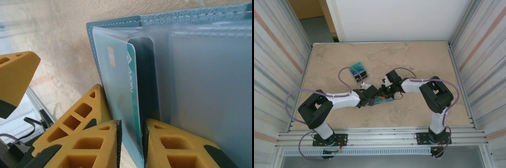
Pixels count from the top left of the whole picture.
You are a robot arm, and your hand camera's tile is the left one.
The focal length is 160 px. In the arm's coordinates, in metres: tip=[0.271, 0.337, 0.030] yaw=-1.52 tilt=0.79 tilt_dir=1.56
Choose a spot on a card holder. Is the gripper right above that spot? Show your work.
Card holder: pixel (198, 15)
Where the gripper would land: (132, 126)
Gap right in the picture ≈ 0.022 m
Gap up in the picture ≈ 0.062 m
Picture right, in the arm's axes = (cos(yaw), sin(yaw)) = (cos(-1.52), sin(-1.52)) = (0.051, -0.999)
Picture up, in the arm's axes = (-sin(yaw), cos(yaw)) = (0.999, 0.051)
Move = gap right × picture right + gap up × picture up = 0.022 × (0.051, -0.999) + 0.062 × (0.999, 0.051) = (0.063, -0.019) m
Goal = tip + move = (0.271, 0.337) + (0.063, -0.019) = (0.334, 0.318) m
Distance to move = √(0.063² + (-0.019)²) = 0.066 m
Lined up (within 0.02 m)? 0.066 ≥ 0.02, so no
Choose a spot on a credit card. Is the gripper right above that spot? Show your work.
Credit card: pixel (122, 89)
Where the gripper would land: (132, 126)
Gap right in the picture ≈ -0.008 m
Gap up in the picture ≈ 0.021 m
Picture right, in the arm's axes = (cos(yaw), sin(yaw)) = (cos(-1.52), sin(-1.52)) = (0.051, -0.999)
Picture up, in the arm's axes = (-sin(yaw), cos(yaw)) = (0.999, 0.051)
Move = gap right × picture right + gap up × picture up = -0.008 × (0.051, -0.999) + 0.021 × (0.999, 0.051) = (0.021, 0.009) m
Goal = tip + move = (0.271, 0.337) + (0.021, 0.009) = (0.292, 0.346) m
Distance to move = √(0.021² + 0.009²) = 0.023 m
Lined up (within 0.02 m)? 0.023 ≥ 0.02, so no
